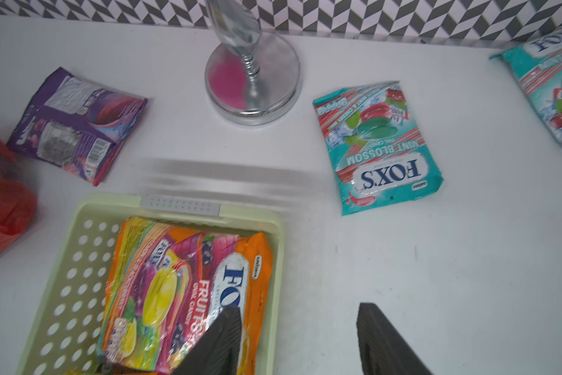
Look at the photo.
Hit the teal candy bag at pixel <386, 169> from its right side, as seen in the image: would it move toward the picture's middle? Answer in JSON. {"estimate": "yes"}
In a per-half count of items, which half's total, right or left, does the purple bag at pixel <78, 121> not add to? Answer in JSON. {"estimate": "right"}
